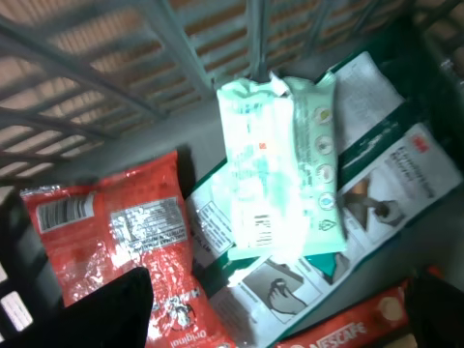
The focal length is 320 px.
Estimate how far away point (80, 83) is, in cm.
12.4
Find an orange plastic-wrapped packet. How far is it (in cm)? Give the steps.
Pixel: (110, 223)
Opposite edges: (61, 288), (191, 250)
Span in pixels = sqrt((191 - 61)^2 + (288 - 250)^2) = 135 px
True span: about 8.9 cm
Distance from the camera = focal length * true span / span in pixels = 320 * 8.9 / 135 = 21.1 cm
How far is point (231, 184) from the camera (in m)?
0.209
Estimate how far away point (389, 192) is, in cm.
23.2
